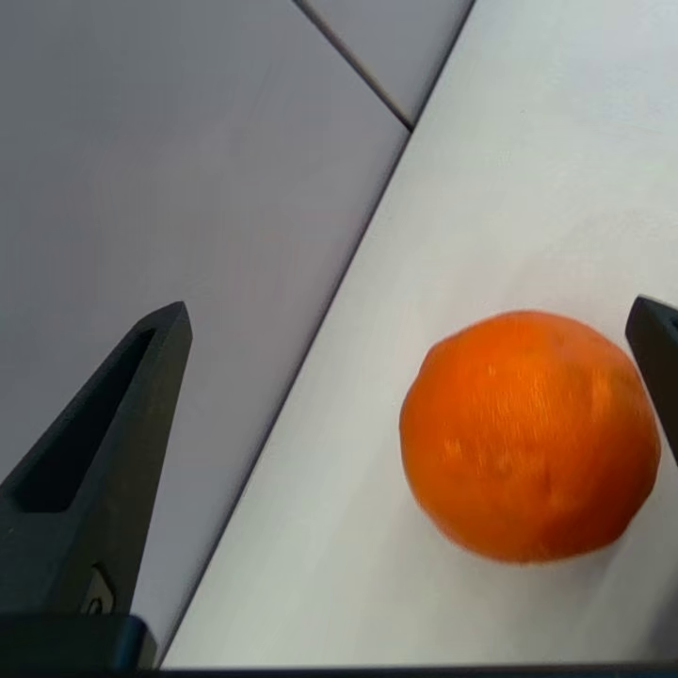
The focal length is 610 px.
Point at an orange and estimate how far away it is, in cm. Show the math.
Pixel: (529, 436)
Edge pixels: (501, 314), (555, 560)
Apparent span = √((555 − 501)² + (560 − 314)²) = 252 px
True span ≈ 6.6 cm
Depth = focal length × true span / apparent span = 610 × 6.6 / 252 = 16.0 cm
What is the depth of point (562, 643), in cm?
20.9
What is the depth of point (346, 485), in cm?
25.2
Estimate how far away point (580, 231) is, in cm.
22.0
